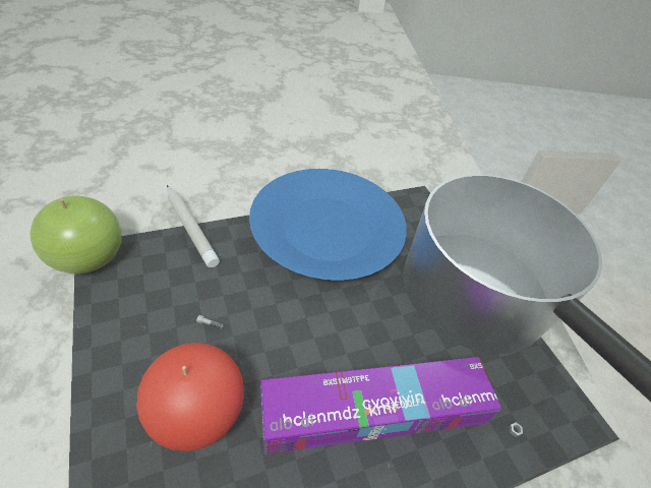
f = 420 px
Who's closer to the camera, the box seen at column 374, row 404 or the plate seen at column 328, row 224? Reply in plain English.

The box is the nearer one.

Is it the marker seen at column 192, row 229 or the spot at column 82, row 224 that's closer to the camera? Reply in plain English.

The spot at column 82, row 224 sits closer.

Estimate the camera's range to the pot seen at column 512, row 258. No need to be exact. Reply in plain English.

Somewhere near 51 centimetres.

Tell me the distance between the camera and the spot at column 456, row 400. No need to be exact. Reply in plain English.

Approximately 34 centimetres.

